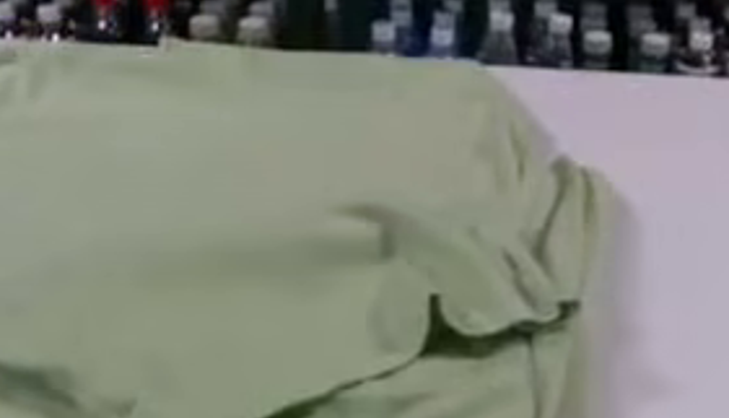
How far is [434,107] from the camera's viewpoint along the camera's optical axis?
0.431 meters

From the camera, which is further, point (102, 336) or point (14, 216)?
point (14, 216)

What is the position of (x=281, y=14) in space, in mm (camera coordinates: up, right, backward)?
(244, -101, -1141)

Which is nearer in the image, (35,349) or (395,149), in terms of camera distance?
(35,349)

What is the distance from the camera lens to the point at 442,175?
1.213 feet

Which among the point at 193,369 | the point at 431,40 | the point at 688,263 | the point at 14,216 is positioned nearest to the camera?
the point at 193,369

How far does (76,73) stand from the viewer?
1.555ft

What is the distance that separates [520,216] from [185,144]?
163 millimetres

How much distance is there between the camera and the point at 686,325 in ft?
0.938

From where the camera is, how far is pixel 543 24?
121.2 centimetres

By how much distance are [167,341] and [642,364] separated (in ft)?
0.498

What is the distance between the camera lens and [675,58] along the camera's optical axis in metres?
1.182

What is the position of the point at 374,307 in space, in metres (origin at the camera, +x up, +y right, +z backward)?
(-0.032, 0.004, -0.281)

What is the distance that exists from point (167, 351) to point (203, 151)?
5.84 inches

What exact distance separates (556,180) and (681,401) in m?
0.121

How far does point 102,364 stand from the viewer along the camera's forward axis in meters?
0.276

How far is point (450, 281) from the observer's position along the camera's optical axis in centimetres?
28.3

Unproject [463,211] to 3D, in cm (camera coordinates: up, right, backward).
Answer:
(-0.1, 4.0, -33.9)

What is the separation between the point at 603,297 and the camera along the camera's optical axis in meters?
0.301

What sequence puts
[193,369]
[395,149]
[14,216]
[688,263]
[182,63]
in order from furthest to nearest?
[182,63]
[395,149]
[14,216]
[688,263]
[193,369]

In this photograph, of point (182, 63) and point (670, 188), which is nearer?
point (670, 188)

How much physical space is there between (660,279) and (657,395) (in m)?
0.065

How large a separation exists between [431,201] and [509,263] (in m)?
0.069
